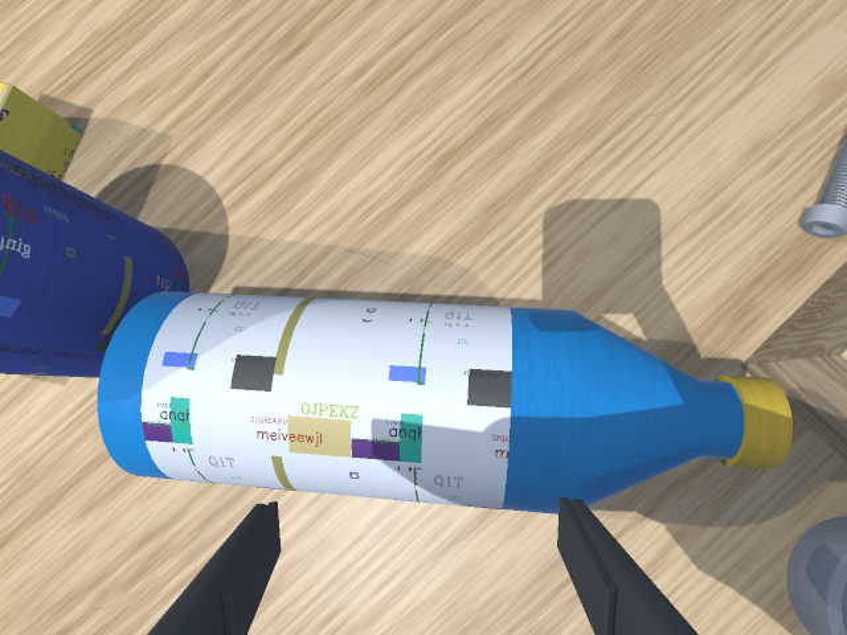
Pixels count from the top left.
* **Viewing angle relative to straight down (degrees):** 10
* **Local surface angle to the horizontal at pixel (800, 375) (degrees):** 90
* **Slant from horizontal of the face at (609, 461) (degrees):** 37
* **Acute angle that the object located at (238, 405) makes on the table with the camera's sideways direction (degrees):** 4
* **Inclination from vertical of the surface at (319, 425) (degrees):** 74
